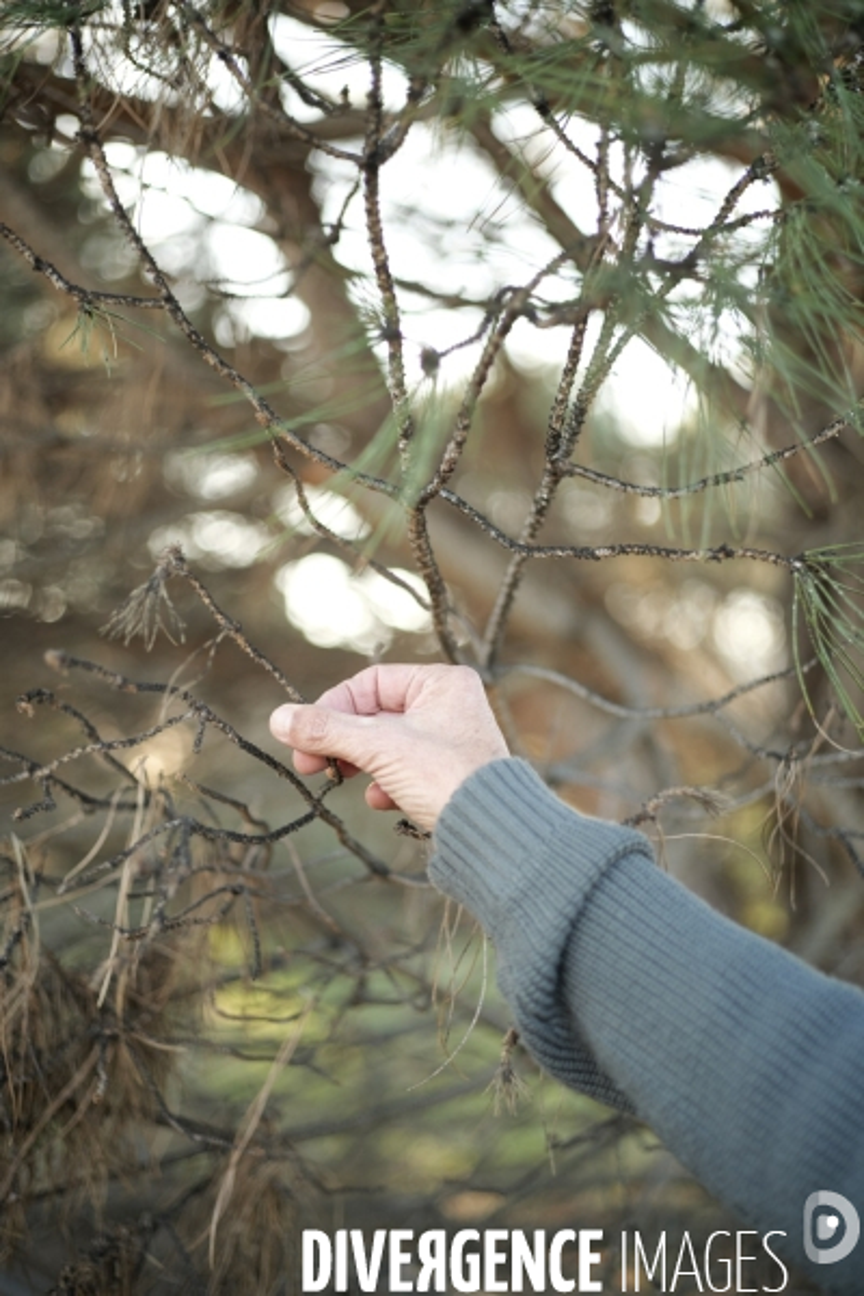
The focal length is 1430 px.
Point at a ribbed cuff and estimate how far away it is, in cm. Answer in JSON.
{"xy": [530, 899], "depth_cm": 66.6}
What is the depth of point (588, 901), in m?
0.662
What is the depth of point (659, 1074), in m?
0.638
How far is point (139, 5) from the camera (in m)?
0.720
